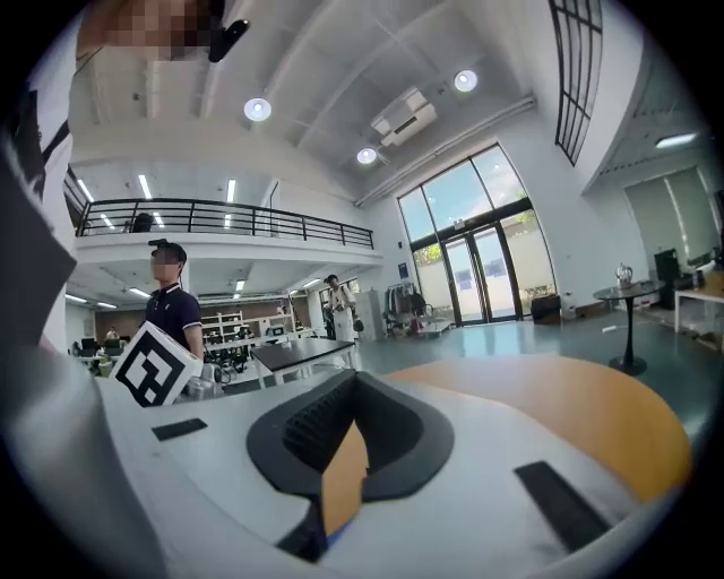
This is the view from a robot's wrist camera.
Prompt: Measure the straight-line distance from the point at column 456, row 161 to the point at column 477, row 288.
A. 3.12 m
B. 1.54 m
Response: A

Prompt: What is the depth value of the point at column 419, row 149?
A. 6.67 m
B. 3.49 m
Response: B

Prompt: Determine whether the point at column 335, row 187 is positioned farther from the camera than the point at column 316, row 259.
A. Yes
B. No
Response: A

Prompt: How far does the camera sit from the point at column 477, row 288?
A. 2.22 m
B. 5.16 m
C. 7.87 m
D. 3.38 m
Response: D

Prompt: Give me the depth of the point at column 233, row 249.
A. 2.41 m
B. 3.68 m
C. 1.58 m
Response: A

